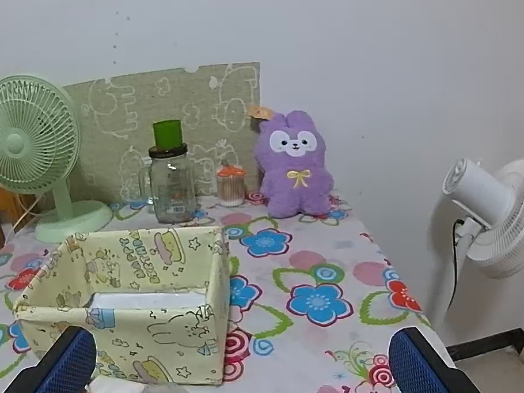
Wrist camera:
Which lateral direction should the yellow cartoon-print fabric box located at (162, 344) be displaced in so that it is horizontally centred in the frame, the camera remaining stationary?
Right

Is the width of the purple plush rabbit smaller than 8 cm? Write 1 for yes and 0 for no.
0

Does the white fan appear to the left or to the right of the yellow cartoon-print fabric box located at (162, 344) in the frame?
Right

